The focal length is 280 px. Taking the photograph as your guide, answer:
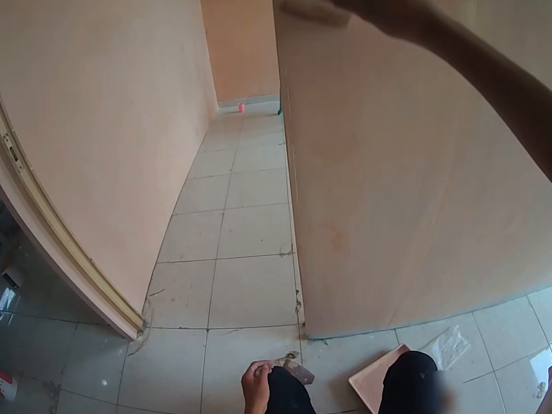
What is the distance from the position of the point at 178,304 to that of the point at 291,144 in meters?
1.01

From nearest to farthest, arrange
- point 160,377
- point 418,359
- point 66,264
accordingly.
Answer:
1. point 418,359
2. point 66,264
3. point 160,377

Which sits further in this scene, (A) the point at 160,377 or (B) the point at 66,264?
(A) the point at 160,377

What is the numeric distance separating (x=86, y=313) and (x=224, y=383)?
2.507ft

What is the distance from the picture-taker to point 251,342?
1028 mm

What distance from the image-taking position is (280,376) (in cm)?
64.6

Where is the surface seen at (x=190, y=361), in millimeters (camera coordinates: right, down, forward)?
(-353, 609, 966)

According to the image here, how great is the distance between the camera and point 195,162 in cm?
204.6

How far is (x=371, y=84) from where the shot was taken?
403mm

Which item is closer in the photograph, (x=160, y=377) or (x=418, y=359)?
(x=418, y=359)

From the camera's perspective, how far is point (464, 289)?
84.0 cm

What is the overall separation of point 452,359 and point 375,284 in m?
0.53

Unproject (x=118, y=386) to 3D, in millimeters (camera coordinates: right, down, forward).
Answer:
(-669, 711, 839)

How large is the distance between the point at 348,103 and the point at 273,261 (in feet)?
3.39

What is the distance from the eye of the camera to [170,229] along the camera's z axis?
154.6 cm

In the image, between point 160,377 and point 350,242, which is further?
point 160,377

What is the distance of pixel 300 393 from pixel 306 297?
29.0cm

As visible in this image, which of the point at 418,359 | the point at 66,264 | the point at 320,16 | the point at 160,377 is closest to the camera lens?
the point at 320,16

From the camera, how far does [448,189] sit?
0.56 m

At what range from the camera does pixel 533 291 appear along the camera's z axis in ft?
2.98

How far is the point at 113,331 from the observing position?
1081 millimetres

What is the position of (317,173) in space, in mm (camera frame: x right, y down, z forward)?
(75, -62, 509)

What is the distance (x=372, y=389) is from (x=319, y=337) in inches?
11.75
